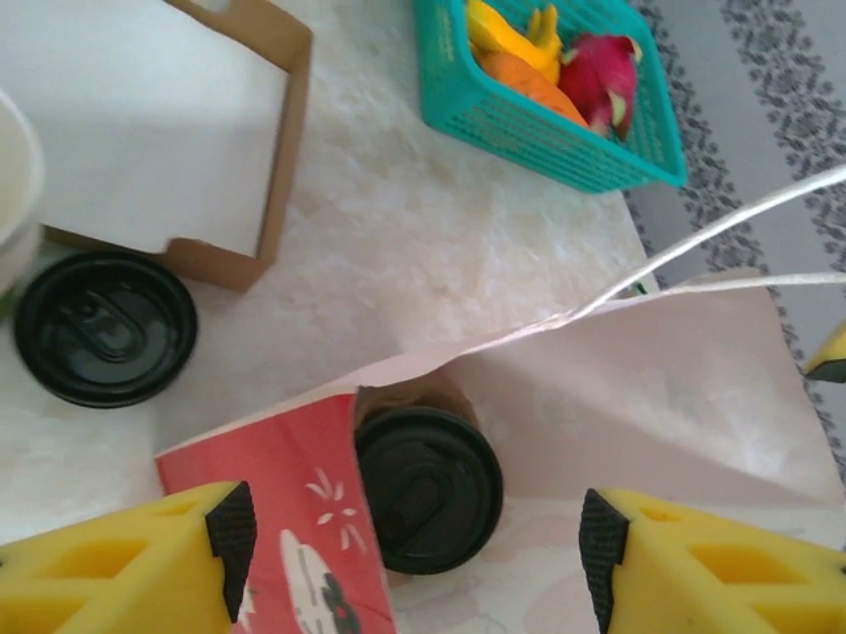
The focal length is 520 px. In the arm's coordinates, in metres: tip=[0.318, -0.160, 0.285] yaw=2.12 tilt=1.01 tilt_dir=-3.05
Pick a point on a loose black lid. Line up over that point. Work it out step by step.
Loose black lid: pixel (106, 328)
Going straight down, the gripper lands at: (146, 530)
Offset right in the image: about -0.047 m
Offset up in the image: about 0.107 m
Image right, in the arm's axes = (cos(yaw), sin(yaw)) = (cos(2.12), sin(2.12)) = (-0.522, 0.853)
Image up, in the arm's axes = (-sin(yaw), cos(yaw)) = (-0.853, -0.522)
Move = offset right * image right + offset up * image up = -0.047 * (-0.522, 0.853) + 0.107 * (-0.853, -0.522) = (-0.067, -0.096) m
Goal = tip + move = (0.318, -0.160) + (-0.067, -0.096) = (0.251, -0.256) m
Length of the move = sqrt((-0.067)^2 + (-0.096)^2) = 0.117 m
Lined up before moving (within 0.02 m)? 0.117 >= 0.02, so no
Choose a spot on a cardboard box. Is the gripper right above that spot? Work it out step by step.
Cardboard box: pixel (276, 149)
Going straight down, the gripper lands at: (146, 530)
Offset right in the image: about 0.034 m
Offset up in the image: about 0.278 m
Image right, in the arm's axes = (cos(yaw), sin(yaw)) = (cos(2.12), sin(2.12)) = (-0.522, 0.853)
Image up, in the arm's axes = (-sin(yaw), cos(yaw)) = (-0.853, -0.522)
Move = offset right * image right + offset up * image up = 0.034 * (-0.522, 0.853) + 0.278 * (-0.853, -0.522) = (-0.255, -0.116) m
Goal = tip + move = (0.318, -0.160) + (-0.255, -0.116) = (0.063, -0.276) m
Length of the move = sqrt((-0.255)^2 + (-0.116)^2) = 0.280 m
Lined up (within 0.02 m)? 0.280 >= 0.02, so no
